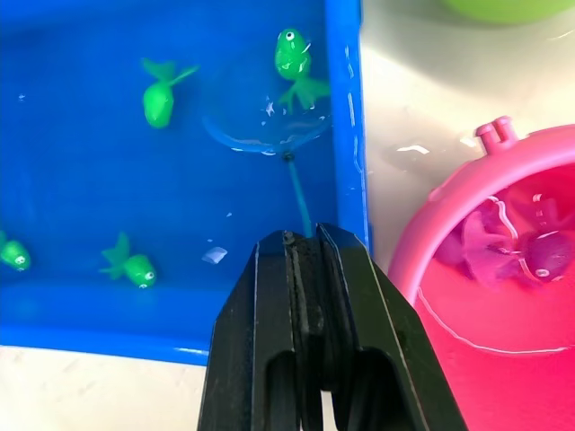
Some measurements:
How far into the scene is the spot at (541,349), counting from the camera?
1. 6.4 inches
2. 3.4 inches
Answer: 1
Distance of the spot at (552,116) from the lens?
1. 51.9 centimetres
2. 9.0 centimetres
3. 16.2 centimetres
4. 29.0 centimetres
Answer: 3
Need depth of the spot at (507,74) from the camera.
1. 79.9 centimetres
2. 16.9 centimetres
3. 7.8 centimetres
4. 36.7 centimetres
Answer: 2
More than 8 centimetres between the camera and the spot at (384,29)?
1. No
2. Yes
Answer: 2
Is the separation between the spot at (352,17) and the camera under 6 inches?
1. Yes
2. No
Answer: 1
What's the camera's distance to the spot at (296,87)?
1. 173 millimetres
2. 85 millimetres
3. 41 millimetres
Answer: 1
